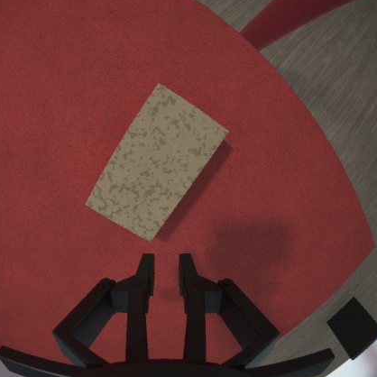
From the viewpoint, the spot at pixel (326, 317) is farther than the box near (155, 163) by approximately 1425 mm.
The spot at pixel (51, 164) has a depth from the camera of 190 mm.
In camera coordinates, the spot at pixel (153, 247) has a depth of 231 mm.
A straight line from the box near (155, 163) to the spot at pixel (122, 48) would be 118 mm long.
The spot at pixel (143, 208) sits 176 mm from the camera.
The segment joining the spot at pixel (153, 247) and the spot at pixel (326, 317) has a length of 2262 mm.
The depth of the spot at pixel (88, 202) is 168 mm.
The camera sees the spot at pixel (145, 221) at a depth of 179 mm.
